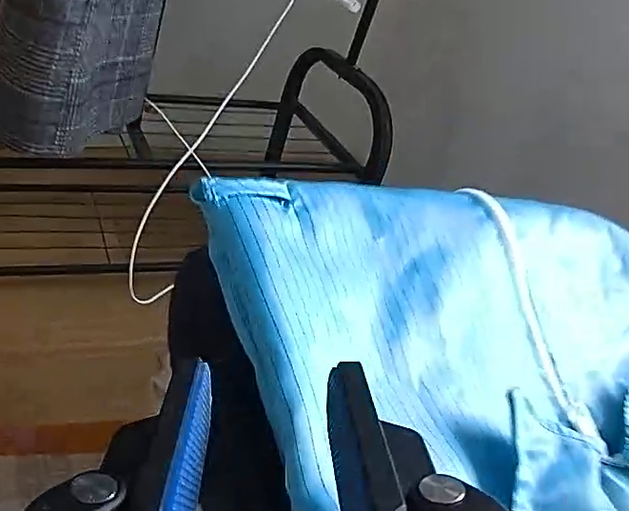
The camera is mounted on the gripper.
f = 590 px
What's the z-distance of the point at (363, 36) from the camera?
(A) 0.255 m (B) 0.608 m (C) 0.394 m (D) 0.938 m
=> D
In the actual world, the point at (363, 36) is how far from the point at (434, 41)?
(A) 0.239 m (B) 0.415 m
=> B
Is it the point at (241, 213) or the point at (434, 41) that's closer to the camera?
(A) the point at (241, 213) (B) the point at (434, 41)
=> A
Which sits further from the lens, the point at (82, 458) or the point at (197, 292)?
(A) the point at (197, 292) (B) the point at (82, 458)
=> B
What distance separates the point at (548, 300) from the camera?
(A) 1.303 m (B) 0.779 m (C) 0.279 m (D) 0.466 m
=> C
